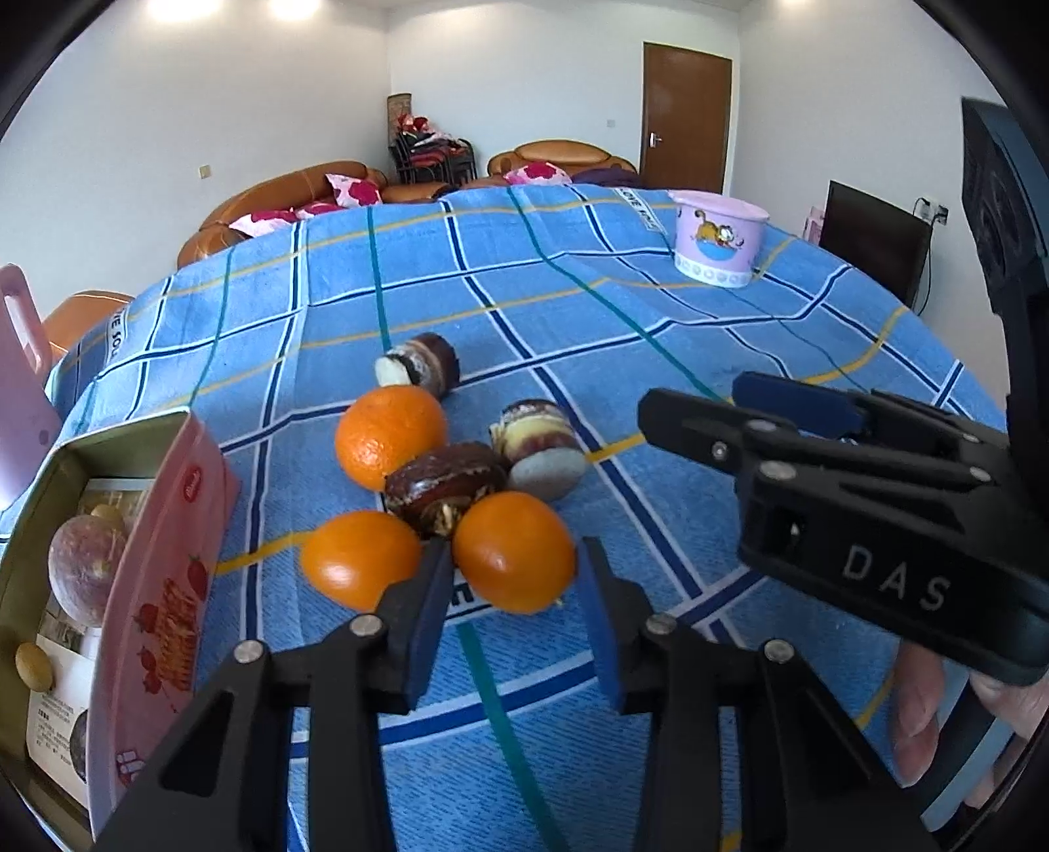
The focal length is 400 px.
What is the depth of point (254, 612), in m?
0.12
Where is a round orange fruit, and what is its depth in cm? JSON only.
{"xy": [513, 559], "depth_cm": 10.9}
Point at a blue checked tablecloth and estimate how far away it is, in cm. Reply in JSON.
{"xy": [656, 315], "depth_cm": 25.0}
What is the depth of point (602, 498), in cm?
15.8
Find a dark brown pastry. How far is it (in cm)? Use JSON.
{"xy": [443, 487], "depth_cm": 12.6}
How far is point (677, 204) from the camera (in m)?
0.31
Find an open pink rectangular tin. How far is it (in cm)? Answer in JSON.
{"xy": [178, 538], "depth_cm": 11.1}
